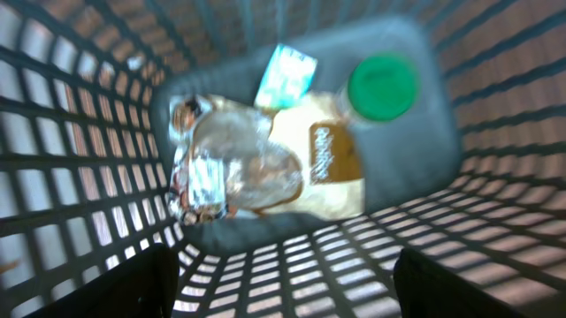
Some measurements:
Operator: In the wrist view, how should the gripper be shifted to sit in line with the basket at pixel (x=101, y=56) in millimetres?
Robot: 159 to the left, then 44 up
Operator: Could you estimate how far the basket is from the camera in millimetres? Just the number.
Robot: 248
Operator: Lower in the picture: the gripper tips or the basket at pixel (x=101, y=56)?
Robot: the gripper tips
